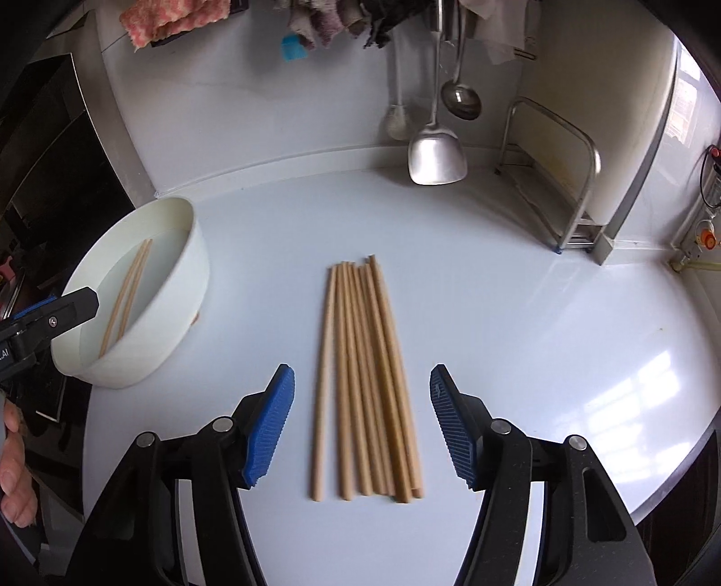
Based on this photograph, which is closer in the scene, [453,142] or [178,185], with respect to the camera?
[453,142]

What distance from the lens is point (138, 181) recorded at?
1.151ft

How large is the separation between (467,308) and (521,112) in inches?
13.57

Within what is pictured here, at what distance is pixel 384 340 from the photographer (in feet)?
0.83

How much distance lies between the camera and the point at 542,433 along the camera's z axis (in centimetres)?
19.2

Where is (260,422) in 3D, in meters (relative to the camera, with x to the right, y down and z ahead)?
(-0.032, 0.037, 0.079)

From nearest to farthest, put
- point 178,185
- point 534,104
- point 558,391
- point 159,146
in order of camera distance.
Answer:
point 558,391, point 534,104, point 159,146, point 178,185

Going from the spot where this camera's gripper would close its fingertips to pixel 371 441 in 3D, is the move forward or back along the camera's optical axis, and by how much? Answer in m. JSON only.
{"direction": "forward", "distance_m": 0.074}

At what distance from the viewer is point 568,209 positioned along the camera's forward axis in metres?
0.33

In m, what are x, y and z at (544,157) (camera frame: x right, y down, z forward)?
(0.280, -0.229, 0.309)

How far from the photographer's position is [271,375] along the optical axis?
0.24 metres

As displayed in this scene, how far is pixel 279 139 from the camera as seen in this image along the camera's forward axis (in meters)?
0.39

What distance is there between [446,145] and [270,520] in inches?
19.35

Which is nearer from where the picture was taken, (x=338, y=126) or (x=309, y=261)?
(x=309, y=261)

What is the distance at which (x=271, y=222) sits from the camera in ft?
1.23

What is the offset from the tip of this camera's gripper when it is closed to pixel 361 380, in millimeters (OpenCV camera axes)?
(-1, 26, 104)

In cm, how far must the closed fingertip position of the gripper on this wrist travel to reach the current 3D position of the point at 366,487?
11.5

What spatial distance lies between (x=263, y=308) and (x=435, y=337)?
181mm

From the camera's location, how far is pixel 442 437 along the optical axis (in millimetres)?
203

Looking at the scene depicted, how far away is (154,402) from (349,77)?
1.654 ft

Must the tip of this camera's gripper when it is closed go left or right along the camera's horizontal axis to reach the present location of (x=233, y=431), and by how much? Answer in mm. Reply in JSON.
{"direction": "left", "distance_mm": 40}

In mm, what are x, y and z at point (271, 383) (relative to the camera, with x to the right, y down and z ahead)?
(-35, 30, 102)

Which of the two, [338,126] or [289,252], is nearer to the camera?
[289,252]

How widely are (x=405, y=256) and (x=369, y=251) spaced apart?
1.67 inches

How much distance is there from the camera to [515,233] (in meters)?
0.33

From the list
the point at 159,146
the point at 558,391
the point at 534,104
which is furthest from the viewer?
the point at 159,146

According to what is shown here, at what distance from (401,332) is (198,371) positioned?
0.21m
